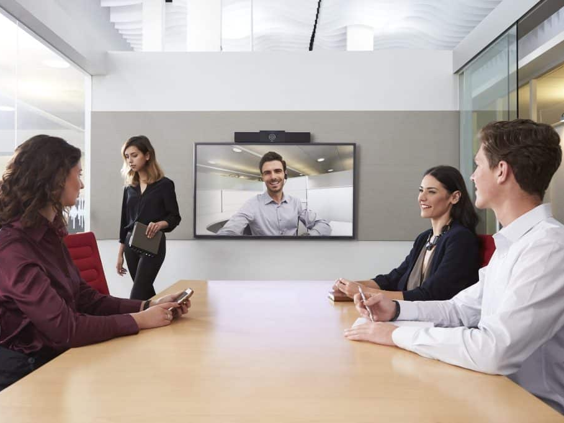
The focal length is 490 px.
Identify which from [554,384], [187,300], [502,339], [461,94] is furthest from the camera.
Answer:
[461,94]

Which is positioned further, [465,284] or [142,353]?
[465,284]

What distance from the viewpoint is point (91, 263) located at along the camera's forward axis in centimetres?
268

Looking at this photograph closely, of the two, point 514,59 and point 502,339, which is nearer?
point 502,339

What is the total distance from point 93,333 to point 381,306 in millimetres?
934

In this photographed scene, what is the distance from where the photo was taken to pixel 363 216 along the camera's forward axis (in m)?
5.03

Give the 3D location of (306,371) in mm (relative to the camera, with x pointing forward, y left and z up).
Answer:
(1191, -60, -389)

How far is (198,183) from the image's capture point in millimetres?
4972

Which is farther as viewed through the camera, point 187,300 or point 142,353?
point 187,300

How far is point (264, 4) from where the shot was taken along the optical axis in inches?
240

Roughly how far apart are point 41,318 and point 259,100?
153 inches

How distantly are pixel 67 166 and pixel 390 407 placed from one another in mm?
1356

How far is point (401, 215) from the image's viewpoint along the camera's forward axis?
5.02 metres

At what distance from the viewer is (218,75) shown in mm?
5013

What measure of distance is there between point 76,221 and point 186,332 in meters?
3.75

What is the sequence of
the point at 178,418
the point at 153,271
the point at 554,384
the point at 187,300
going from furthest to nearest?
the point at 153,271, the point at 187,300, the point at 554,384, the point at 178,418

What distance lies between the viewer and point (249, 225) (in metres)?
5.00

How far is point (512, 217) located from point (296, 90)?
377 cm

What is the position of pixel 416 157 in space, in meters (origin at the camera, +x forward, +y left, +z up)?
(5.03, -1.36, 0.55)

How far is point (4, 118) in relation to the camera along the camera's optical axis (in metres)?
3.37

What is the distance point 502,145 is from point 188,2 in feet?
16.2

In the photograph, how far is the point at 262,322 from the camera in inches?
67.7

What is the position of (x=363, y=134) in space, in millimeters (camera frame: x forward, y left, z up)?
(5030, -829, 783)
